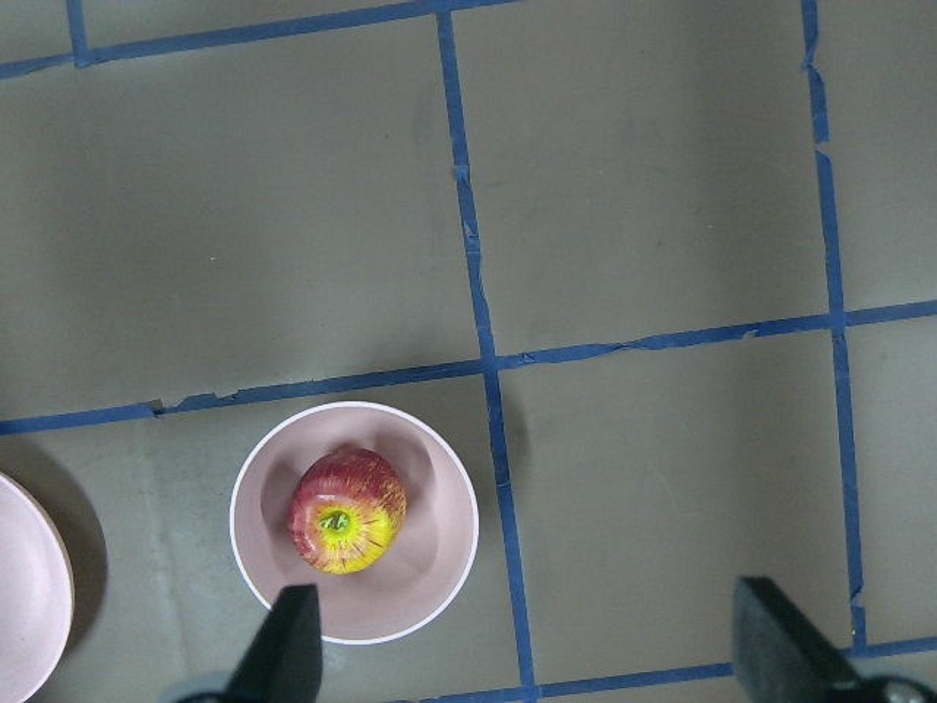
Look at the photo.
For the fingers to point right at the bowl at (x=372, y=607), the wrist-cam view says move down.
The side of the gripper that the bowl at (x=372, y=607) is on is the left.
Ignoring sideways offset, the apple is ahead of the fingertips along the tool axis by 9 in.
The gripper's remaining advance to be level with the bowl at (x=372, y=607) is 11 in.
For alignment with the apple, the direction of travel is left.
